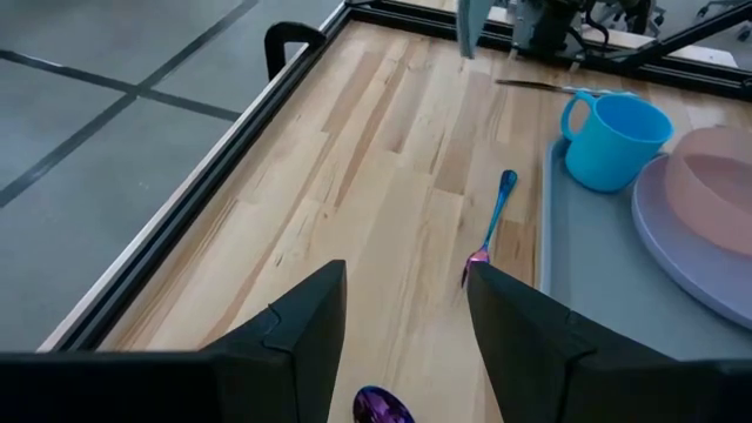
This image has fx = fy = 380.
Prompt: how to center the jaws on the shiny purple spoon at pixel (377, 405)? left or right, up or down, how much
Response: Left 0.011 m, down 0.175 m

Prompt: Is the blue cup at pixel (606, 162) less than 0.2 m away from the gripper tips or not? (yes/no)
Response: No

Prompt: How much further along its pointing direction must the tool tip go to reach the level of the shiny purple spoon at pixel (377, 405)?
Response: ~0.120 m

